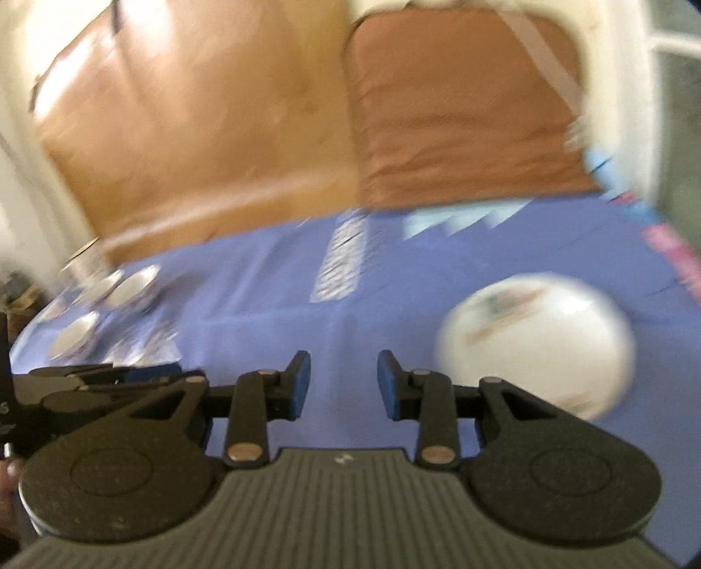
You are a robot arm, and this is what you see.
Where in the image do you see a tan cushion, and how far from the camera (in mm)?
(197, 131), 497 mm
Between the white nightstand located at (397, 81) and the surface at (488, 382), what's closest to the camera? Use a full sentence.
I can't answer that: there isn't a white nightstand in the photo.
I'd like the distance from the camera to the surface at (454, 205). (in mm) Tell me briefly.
The depth of the surface at (454, 205) is 407 mm.
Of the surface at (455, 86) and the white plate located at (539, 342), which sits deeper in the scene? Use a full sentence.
Between the surface at (455, 86) and the white plate located at (539, 342), the one lying at greater depth is the surface at (455, 86).
